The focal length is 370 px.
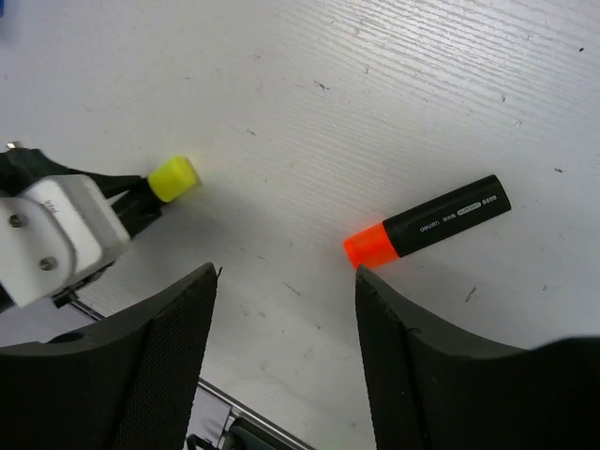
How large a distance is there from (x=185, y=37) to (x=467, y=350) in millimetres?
283

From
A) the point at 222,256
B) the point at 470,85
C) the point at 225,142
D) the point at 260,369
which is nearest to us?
the point at 470,85

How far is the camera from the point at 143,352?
8.1 centimetres

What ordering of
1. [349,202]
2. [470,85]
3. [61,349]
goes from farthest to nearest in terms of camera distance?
[349,202] > [470,85] > [61,349]

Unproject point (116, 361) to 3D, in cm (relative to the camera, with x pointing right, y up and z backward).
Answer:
(-3.5, -2.5, -6.9)

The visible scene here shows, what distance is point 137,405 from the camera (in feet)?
0.256

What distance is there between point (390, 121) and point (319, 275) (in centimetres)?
12.3

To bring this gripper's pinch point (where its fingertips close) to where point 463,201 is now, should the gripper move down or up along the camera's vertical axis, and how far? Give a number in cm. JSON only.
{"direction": "up", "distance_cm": 3.4}

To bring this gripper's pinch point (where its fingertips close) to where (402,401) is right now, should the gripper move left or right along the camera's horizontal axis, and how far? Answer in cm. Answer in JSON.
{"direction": "right", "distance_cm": 2.8}

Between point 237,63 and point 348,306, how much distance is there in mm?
196

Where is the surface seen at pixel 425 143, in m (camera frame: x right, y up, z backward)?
(0.078, 0.054, -0.230)

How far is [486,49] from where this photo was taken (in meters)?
0.204

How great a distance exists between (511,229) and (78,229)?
0.235m

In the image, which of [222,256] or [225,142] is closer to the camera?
[225,142]

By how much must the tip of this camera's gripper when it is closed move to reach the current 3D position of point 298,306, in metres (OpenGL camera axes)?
(0.005, -0.045, -0.150)

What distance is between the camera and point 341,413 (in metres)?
0.316

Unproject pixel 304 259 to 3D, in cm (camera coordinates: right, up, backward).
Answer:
(0.3, -2.2, -28.5)

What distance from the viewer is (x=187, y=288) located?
0.114 m

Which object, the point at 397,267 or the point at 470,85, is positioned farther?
the point at 397,267

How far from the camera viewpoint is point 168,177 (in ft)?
0.920

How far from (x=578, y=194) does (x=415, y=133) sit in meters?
0.099

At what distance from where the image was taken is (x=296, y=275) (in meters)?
0.291

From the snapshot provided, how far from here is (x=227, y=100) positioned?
0.269 m

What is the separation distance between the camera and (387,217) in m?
0.252

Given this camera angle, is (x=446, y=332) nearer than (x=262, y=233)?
Yes

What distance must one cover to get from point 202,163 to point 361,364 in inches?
8.07

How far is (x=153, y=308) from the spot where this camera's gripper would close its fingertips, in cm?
6.2
